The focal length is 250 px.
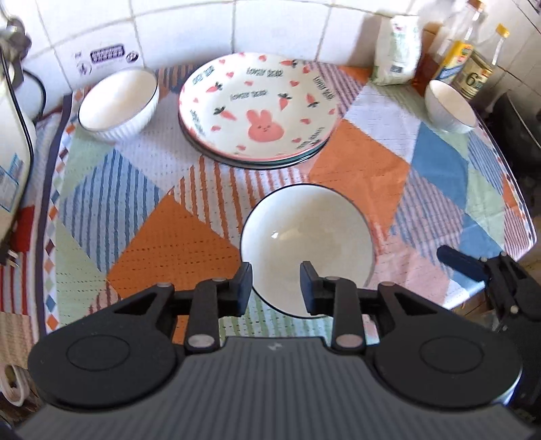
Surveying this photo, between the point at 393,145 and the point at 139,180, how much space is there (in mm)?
359

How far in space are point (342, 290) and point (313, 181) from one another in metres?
0.223

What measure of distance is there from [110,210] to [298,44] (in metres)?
0.385

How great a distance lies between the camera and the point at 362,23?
1.078 feet

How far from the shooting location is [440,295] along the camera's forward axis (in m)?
0.262

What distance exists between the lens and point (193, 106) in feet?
0.941

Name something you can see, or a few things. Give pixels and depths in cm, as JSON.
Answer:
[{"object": "stacked rabbit plates", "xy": [259, 110], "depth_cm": 31.0}, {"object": "patchwork tablecloth", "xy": [176, 244], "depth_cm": 25.5}]

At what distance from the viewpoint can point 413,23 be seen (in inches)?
12.12

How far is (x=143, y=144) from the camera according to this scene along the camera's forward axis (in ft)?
0.979

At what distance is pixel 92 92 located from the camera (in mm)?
260

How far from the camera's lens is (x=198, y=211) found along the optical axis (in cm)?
27.2

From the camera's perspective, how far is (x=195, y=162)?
29.5 cm

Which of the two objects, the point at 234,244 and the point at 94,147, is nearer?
the point at 234,244

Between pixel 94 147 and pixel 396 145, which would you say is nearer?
pixel 94 147

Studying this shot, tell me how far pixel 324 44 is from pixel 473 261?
0.403 meters

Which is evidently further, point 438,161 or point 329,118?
point 438,161

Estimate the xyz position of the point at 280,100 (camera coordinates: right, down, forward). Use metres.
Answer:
(0.010, -0.148, 0.322)

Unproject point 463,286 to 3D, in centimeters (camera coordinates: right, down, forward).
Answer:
(27.1, 10.9, 27.0)
